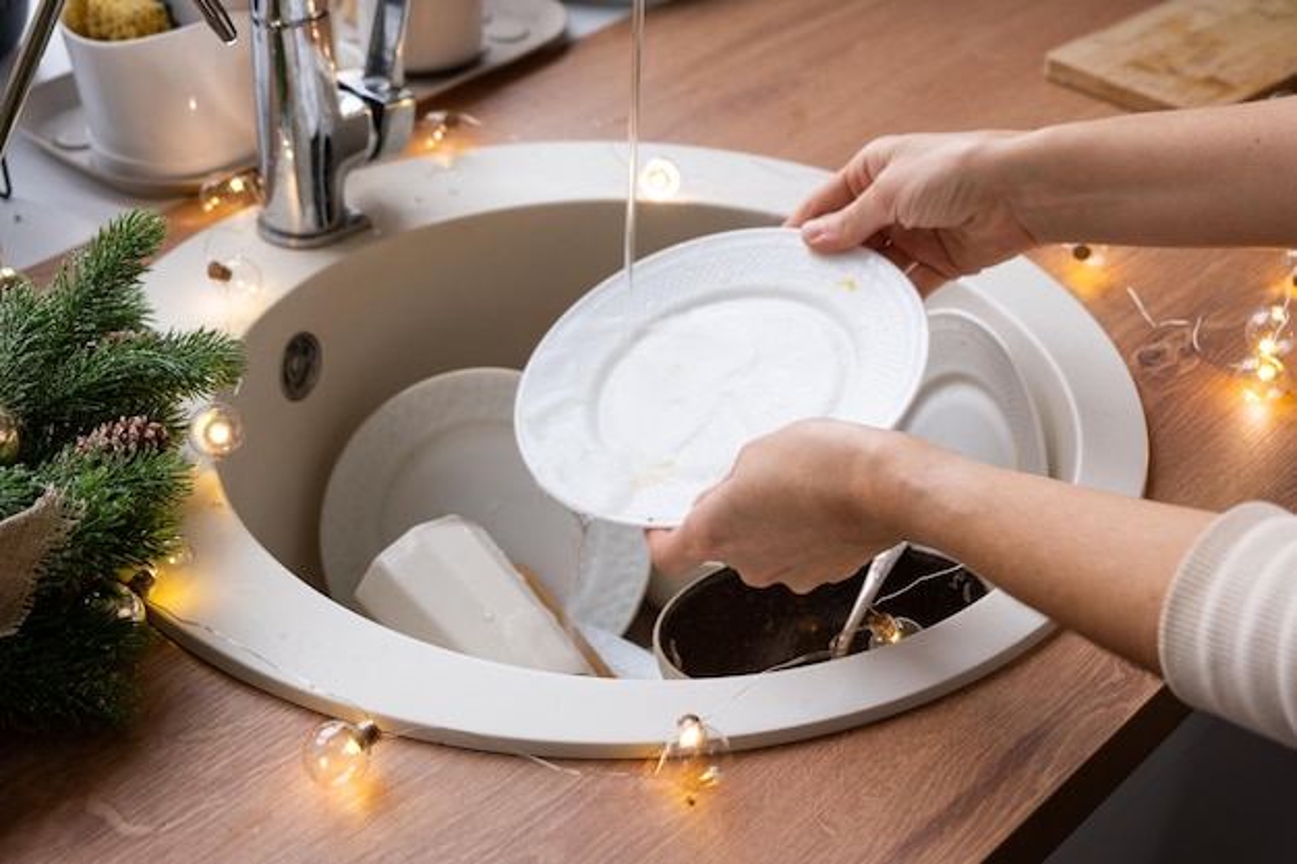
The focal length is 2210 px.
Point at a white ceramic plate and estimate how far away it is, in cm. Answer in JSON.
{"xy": [713, 365], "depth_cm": 110.1}
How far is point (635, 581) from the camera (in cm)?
122.0
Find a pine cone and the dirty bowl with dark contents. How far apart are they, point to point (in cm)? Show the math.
Pine cone: pixel (127, 438), depth ≈ 94.4 cm
Dirty bowl with dark contents: pixel (794, 618), depth ≈ 106.1 cm
Offset in the image plane ≈ 30.5 cm
Depth offset = 106.1 - 94.4 = 11.7 cm
Total distance = sqrt(offset in the image plane^2 + depth offset^2) = sqrt(30.5^2 + 11.7^2) = 32.7 cm
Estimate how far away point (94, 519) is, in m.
0.896
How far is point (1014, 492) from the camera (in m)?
0.875
